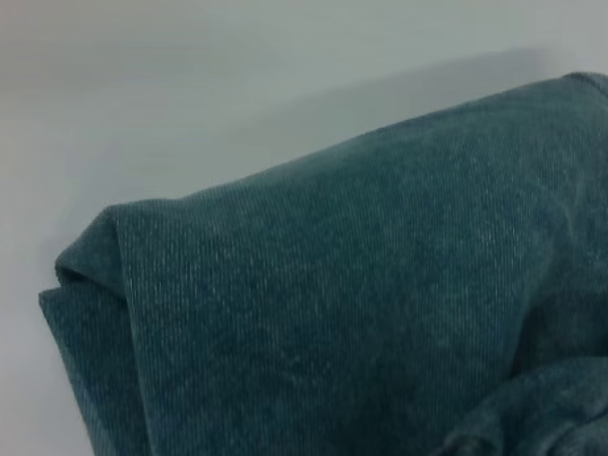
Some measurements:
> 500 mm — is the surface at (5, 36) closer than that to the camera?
yes
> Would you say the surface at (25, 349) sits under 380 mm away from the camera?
yes
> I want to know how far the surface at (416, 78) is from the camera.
282 mm
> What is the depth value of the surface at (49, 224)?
220 mm
